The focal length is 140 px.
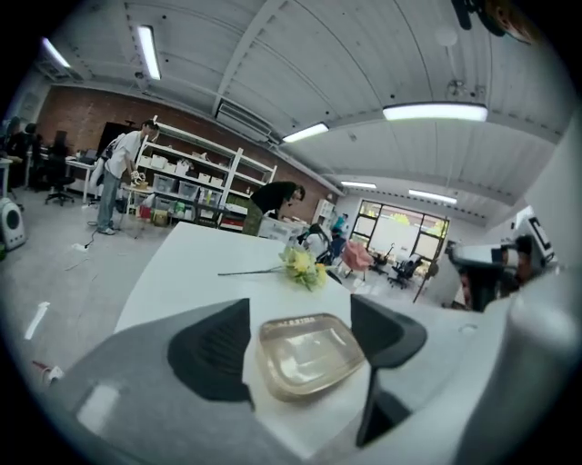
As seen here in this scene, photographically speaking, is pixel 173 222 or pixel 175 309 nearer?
pixel 175 309

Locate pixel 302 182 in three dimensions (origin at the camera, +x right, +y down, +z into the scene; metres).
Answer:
(0.252, -1.819, 4.782)

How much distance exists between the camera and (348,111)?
183.6cm

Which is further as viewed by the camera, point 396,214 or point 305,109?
point 396,214

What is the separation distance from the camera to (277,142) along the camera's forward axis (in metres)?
3.354

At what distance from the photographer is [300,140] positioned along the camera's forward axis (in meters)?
3.305

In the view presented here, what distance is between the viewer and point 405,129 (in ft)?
5.418

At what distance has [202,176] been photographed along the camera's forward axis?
2522 mm

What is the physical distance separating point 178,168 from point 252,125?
1.903 meters

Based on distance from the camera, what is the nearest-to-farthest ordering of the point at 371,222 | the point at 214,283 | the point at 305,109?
the point at 214,283, the point at 305,109, the point at 371,222

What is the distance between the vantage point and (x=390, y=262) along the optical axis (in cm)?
440.3

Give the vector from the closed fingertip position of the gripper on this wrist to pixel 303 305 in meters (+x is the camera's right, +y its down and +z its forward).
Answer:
(0.013, 0.142, 0.231)

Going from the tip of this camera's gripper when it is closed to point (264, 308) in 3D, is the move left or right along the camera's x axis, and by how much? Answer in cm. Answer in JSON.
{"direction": "left", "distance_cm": 7.8}

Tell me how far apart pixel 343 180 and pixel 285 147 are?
7.858 feet

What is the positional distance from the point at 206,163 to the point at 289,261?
124.87 inches

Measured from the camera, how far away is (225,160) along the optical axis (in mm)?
2937

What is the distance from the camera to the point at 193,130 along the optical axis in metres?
2.364

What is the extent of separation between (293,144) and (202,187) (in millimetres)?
2744

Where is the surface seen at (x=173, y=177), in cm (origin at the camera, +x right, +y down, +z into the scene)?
(-256.4, -115.6, 221.4)

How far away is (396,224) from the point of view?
442.9 centimetres

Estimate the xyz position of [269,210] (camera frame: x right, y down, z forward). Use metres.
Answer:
(-0.396, -0.342, 2.076)

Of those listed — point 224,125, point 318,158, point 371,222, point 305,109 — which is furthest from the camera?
point 371,222

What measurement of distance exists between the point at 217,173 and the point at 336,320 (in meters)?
3.609

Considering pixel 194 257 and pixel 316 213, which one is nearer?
pixel 194 257

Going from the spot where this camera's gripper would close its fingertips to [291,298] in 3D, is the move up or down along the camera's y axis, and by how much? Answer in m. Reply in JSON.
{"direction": "down", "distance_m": 0.128}

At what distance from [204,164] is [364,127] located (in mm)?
3424

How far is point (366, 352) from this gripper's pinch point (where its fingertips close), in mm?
63
